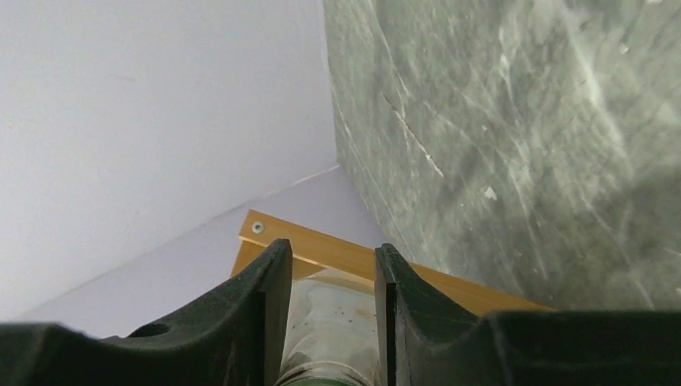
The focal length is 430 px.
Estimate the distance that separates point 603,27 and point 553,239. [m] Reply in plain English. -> About 0.135 m, straight-line.
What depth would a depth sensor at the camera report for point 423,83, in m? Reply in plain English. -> About 0.325 m from the camera.
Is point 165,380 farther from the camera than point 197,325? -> Nope.
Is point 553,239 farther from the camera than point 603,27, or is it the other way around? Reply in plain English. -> point 553,239
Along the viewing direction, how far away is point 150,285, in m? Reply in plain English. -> 0.661 m.
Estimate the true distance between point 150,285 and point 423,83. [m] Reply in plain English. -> Close to 0.536 m.
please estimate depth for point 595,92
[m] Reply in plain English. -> Estimated at 0.186 m.
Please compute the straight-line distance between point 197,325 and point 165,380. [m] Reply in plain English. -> ~0.028 m
